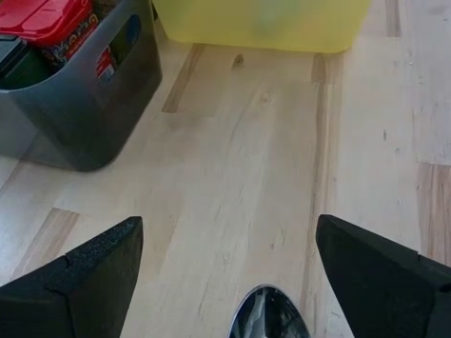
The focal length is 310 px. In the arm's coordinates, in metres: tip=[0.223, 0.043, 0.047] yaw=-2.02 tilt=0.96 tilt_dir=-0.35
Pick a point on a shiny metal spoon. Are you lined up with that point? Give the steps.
Shiny metal spoon: pixel (268, 322)
Going straight down, the gripper lands at: (240, 279)
Error right in the picture ≈ 0.012 m
Error up in the picture ≈ -0.024 m
Picture right, in the arm's axes = (cos(yaw), sin(yaw)) = (cos(-2.02), sin(-2.02)) = (-0.434, -0.901)
Picture up, in the arm's axes = (-sin(yaw), cos(yaw)) = (0.901, -0.434)
Move = error right * picture right + error up * picture up = 0.012 * (-0.434, -0.901) + (-0.024) * (0.901, -0.434) = (-0.027, 0.000) m
New position = tip + move = (0.223, 0.043) + (-0.027, 0.000) = (0.196, 0.043) m
Length of the move = sqrt((-0.027)^2 + 0.000^2) = 0.027 m
Lined up (within 0.02 m)? 0.027 >= 0.02, so no
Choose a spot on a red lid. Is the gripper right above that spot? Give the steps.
Red lid: pixel (42, 20)
Going straight down, the gripper lands at: (240, 279)
Error right in the picture ≈ -0.099 m
Error up in the picture ≈ 0.124 m
Picture right, in the arm's axes = (cos(yaw), sin(yaw)) = (cos(-2.02), sin(-2.02)) = (-0.434, -0.901)
Picture up, in the arm's axes = (-sin(yaw), cos(yaw)) = (0.901, -0.434)
Move = error right * picture right + error up * picture up = -0.099 * (-0.434, -0.901) + 0.124 * (0.901, -0.434) = (0.155, 0.035) m
New position = tip + move = (0.223, 0.043) + (0.155, 0.035) = (0.378, 0.078) m
Length of the move = sqrt(0.155^2 + 0.035^2) = 0.159 m
Lined up (within 0.02 m)? 0.159 >= 0.02, so no
